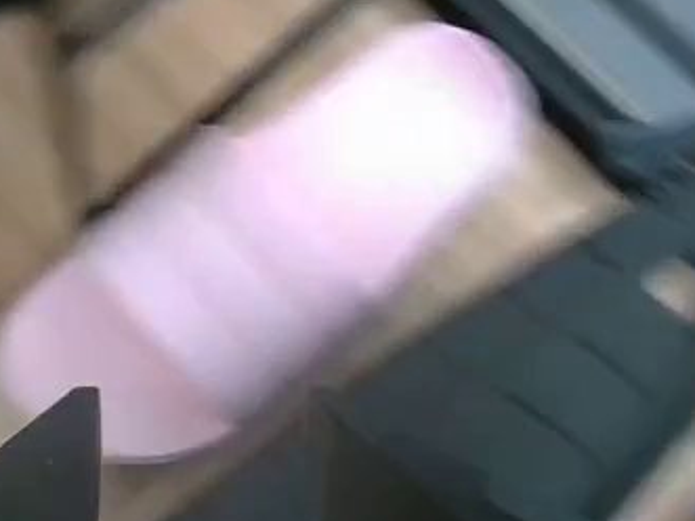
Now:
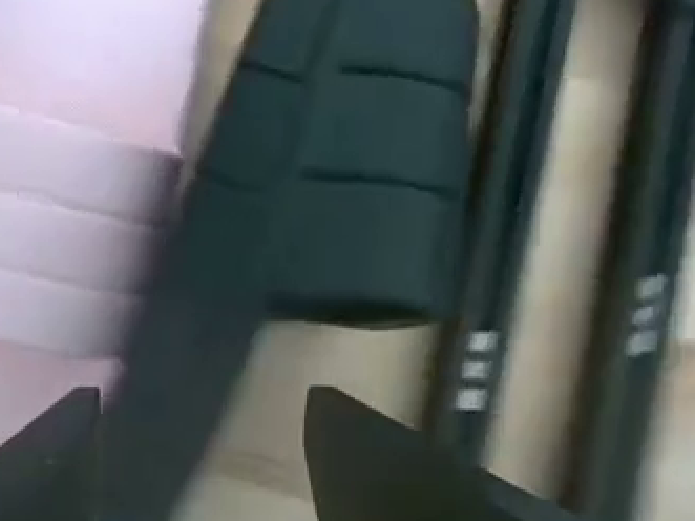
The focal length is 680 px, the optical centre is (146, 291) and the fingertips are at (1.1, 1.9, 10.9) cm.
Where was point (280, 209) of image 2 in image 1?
[450, 401]
